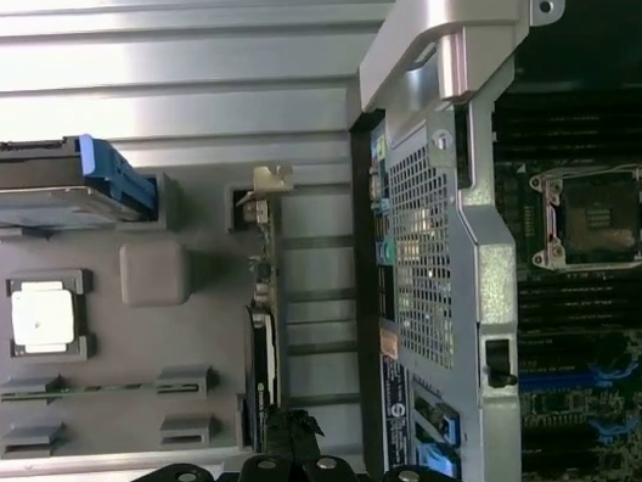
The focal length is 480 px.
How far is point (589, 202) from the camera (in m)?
0.34
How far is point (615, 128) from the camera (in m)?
0.34
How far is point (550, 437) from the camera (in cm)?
35.1
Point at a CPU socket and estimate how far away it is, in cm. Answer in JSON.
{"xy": [600, 208], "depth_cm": 34.4}
